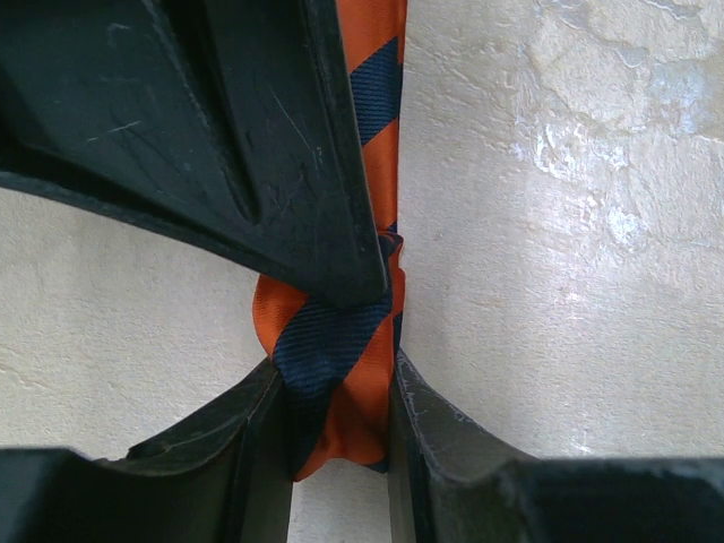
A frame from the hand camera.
what's the real distance the spot at pixel <35, 346> to the spot at pixel <179, 431>
=> 4.5 inches
Could you tell me how far apart the spot at pixel <172, 248> and the spot at pixel <414, 179> really are?
=> 3.3 inches
What distance separates the spot at pixel <179, 431> from the camera?
=> 3.3 inches
